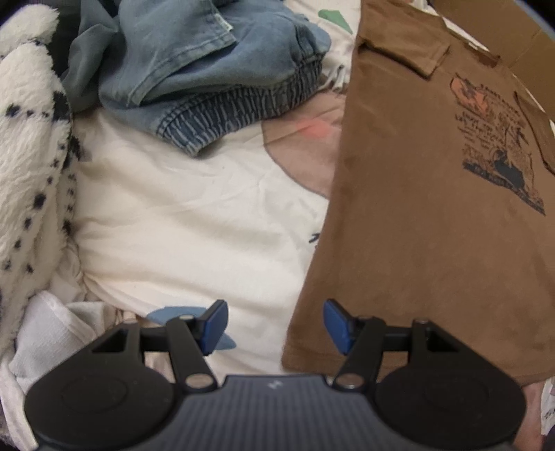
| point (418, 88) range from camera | 9.8 inches |
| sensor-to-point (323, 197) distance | 8.6 inches |
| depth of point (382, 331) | 3.4 inches |
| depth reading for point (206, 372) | 2.5 inches |
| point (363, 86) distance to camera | 9.5 inches |
